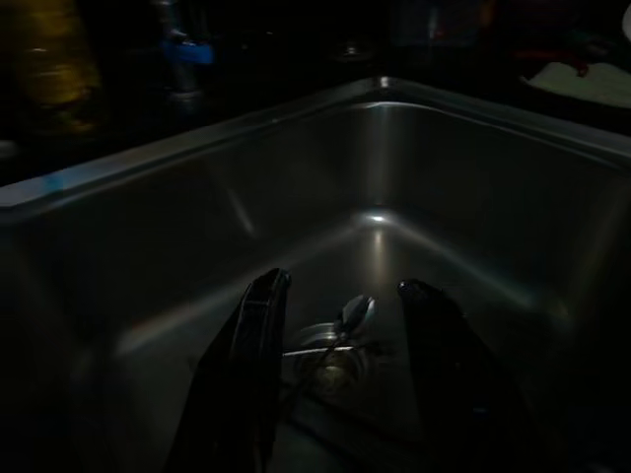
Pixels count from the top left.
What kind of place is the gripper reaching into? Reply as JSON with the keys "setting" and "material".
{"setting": "sink", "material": "metal"}

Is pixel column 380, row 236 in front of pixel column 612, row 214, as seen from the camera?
No.

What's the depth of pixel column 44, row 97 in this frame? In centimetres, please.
Approximately 37.8 centimeters.

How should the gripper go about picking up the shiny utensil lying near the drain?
Close the fingers gently around its handle and lift it straight up so it doesn't scrape the basin.

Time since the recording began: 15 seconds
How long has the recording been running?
15 seconds

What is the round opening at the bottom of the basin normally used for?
It lets water drain out of the basin.

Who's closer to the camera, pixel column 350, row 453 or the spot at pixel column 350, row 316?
Pixel column 350, row 453.

